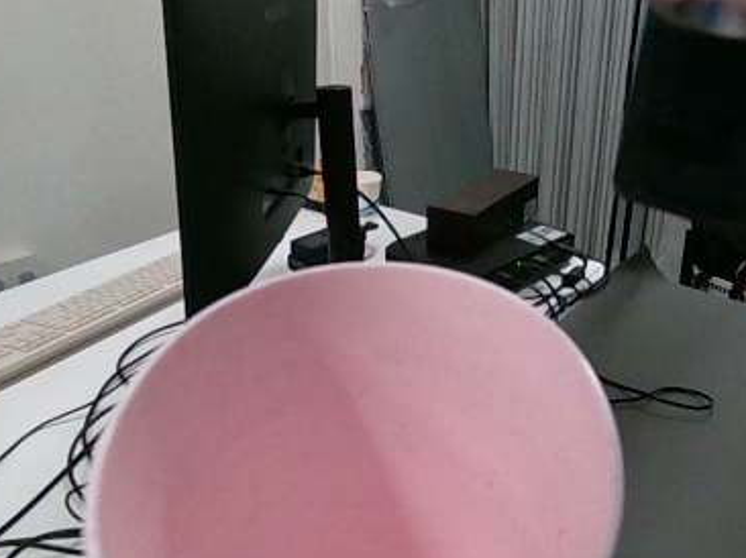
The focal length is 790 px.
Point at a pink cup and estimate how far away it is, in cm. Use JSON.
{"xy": [357, 487], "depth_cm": 16.2}
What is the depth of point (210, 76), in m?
0.71
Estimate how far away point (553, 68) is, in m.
2.39
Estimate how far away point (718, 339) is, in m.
1.04
